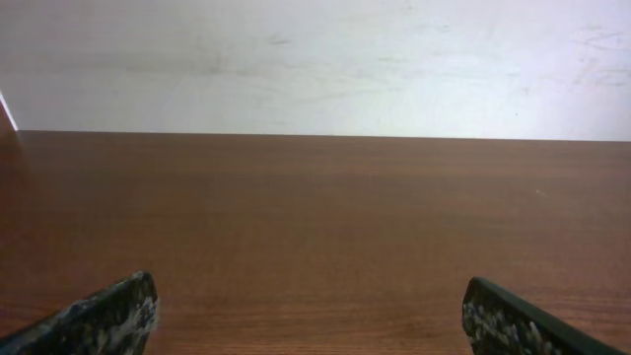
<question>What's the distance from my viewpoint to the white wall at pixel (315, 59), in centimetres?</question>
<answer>56.1 centimetres.</answer>
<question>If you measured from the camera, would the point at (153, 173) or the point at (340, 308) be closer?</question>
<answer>The point at (340, 308).</answer>
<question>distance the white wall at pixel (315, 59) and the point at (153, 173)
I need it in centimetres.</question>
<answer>32.8 centimetres.</answer>
